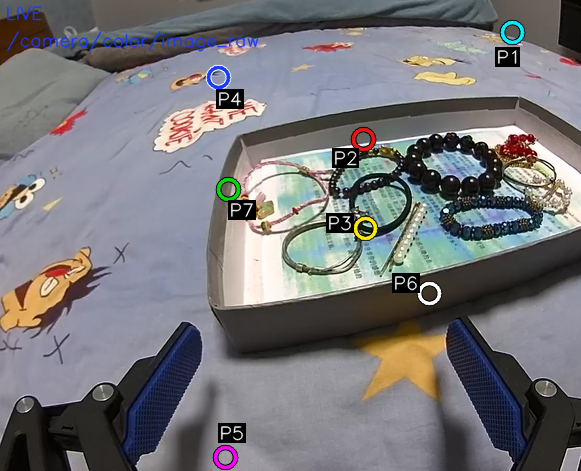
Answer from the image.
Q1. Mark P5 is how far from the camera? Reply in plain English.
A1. Mark P5 is at a depth of 11.1 centimetres.

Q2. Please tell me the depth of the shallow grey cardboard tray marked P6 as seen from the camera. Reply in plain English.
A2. The camera is separated from the shallow grey cardboard tray marked P6 by 12.7 centimetres.

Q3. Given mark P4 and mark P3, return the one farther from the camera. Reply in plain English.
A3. Of mark P4 and mark P3, the one sitting further away is mark P4.

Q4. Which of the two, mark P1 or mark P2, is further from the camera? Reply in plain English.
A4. Between mark P1 and mark P2, the greater distance from the camera belongs to mark P1.

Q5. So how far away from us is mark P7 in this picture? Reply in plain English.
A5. Relative to the camera, mark P7 sits at a depth of 21.8 centimetres.

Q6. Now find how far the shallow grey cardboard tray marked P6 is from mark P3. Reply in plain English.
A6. distance from mark P3 to the shallow grey cardboard tray marked P6 is roughly 7.2 centimetres

